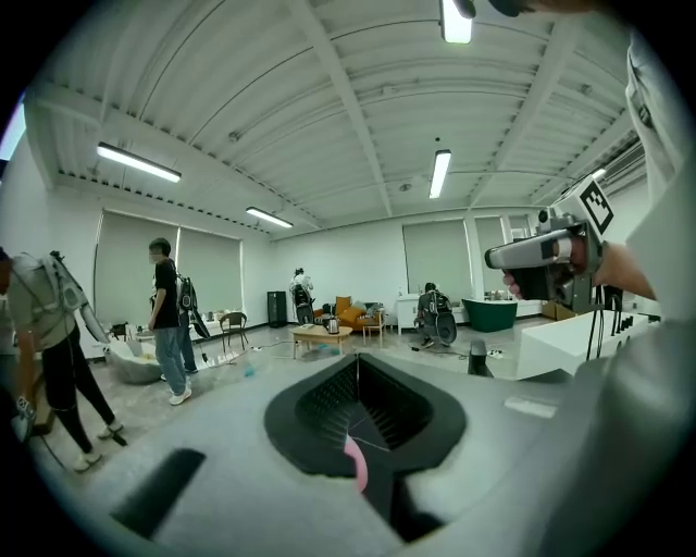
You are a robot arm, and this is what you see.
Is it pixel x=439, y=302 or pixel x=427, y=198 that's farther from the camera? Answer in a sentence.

I'd go with pixel x=427, y=198.

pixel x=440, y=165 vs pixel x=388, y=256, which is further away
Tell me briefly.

Pixel x=388, y=256, I'd say.

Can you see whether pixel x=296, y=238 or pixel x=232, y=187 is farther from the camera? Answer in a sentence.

I'd go with pixel x=296, y=238.

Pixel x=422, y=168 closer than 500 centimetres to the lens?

Yes

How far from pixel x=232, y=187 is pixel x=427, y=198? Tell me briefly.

About 408 centimetres, straight-line.

